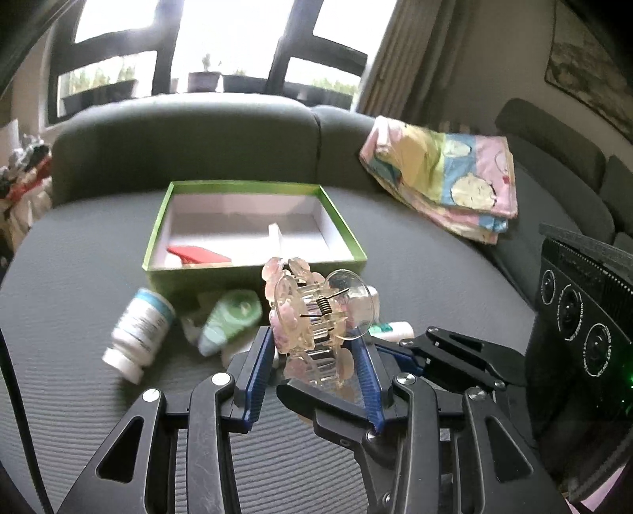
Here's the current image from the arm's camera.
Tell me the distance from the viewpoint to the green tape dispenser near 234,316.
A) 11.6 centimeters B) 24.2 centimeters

B

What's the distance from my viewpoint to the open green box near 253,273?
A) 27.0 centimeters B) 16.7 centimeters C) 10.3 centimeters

A

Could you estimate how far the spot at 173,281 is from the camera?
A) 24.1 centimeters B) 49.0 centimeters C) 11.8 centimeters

A

